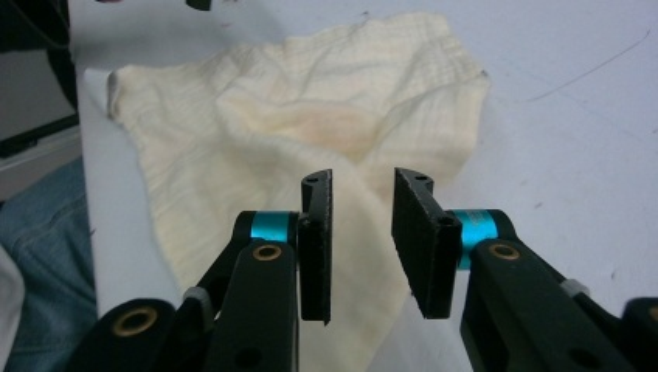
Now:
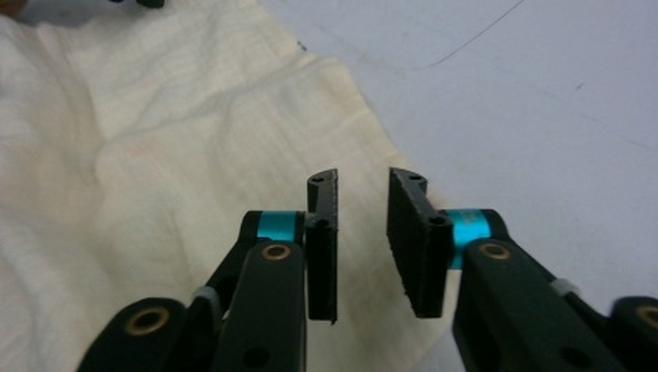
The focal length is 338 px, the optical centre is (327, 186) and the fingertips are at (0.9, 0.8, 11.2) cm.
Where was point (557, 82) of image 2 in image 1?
[637, 125]
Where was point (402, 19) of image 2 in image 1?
[506, 63]
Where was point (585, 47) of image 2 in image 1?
out of view
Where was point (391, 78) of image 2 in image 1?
[496, 105]
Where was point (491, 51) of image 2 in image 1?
[580, 96]
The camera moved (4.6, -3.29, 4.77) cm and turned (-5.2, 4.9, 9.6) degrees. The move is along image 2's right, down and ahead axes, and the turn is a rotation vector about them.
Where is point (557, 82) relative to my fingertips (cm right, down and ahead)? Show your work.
Same point in image 1: (637, 125)
Lens distortion: small
With the camera's turn undone = (637, 125) rotated by (5.2, -4.9, -9.6) degrees = (579, 51)
Disparity in y = 51 - 82 = -31 px
Pixels from centre = 51 - 186 = -135 px
Depth = (focal length * move down - pixels from centre * move ahead) / disparity = (338 * (-3.29) - (-135) * 4.77) / (-31) = (-1112.02 - (-643.95)) / (-31) = -468.07 / (-31) = 15.1 cm
Right of the camera = (x - centre x) * depth / focal length = (557 - 327) * 15.1 / 338 = 10.3 cm
Down from the camera = (y - centre y) * depth / focal length = (82 - 186) * 15.1 / 338 = -4.6 cm
Offset = (right, down, depth) - fingertips = (10.3, -4.6, 15.1) - (0.9, 0.8, 11.2) = (9.4, -5.4, 3.9) cm
Between the fingers? no
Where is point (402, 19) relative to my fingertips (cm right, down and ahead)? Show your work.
Same point in image 1: (506, 63)
Lens distortion: small
With the camera's turn undone = (506, 63) rotated by (5.2, -4.9, -9.6) degrees = (452, 6)
Disparity in x = 452 - 402 = 50 px
Pixels from centre = 452 - 327 = 125 px
Depth = (focal length * move right - pixels from centre * move ahead) / disparity = (338 * 4.6 - 125 * 4.77) / 50 = (1554.8 - 596.25) / 50 = 958.55 / 50 = 19.2 cm
Right of the camera ~ 4.3 cm
Down from the camera ~ -9.7 cm
Offset = (right, down, depth) - fingertips = (4.3, -9.7, 19.2) - (0.9, 0.8, 11.2) = (3.4, -10.5, 8.0) cm
Between the fingers? no
